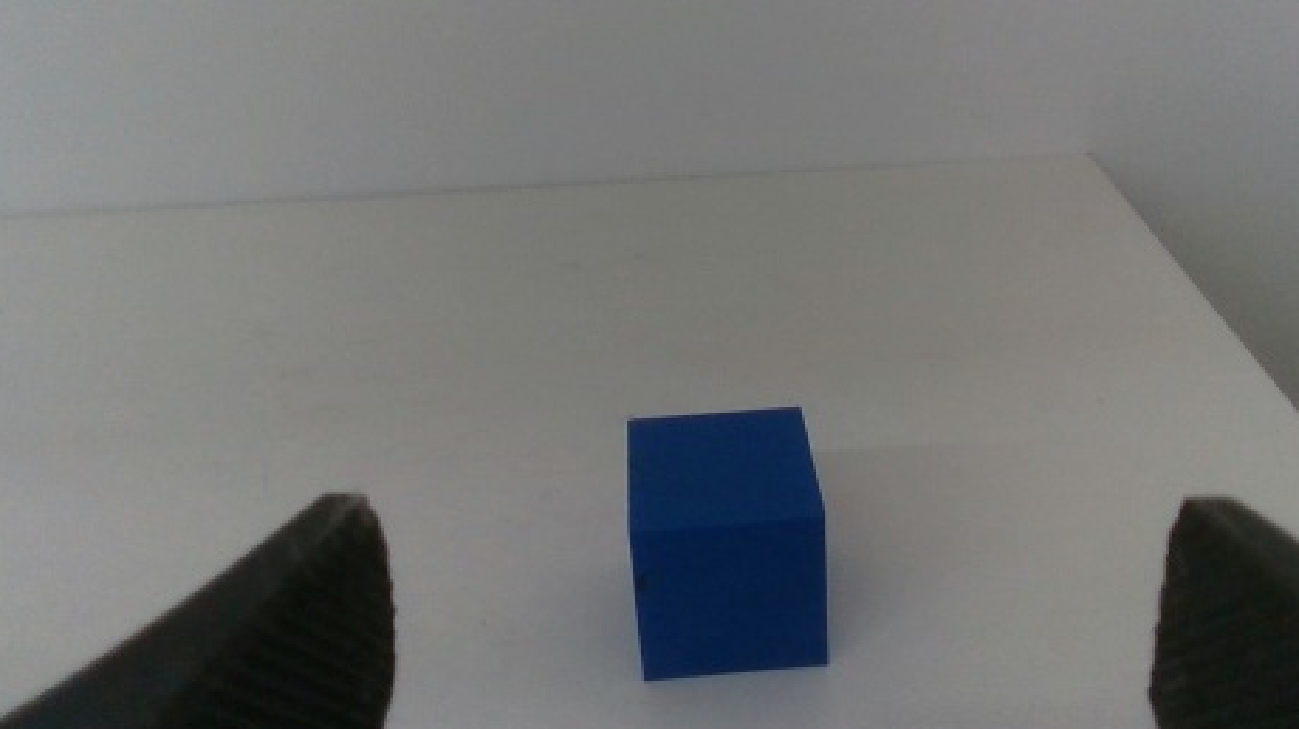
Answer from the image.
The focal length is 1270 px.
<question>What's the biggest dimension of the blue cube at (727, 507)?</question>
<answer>Somewhere around 6.8 cm.</answer>
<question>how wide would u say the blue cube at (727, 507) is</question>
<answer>4.8 cm, roughly.</answer>
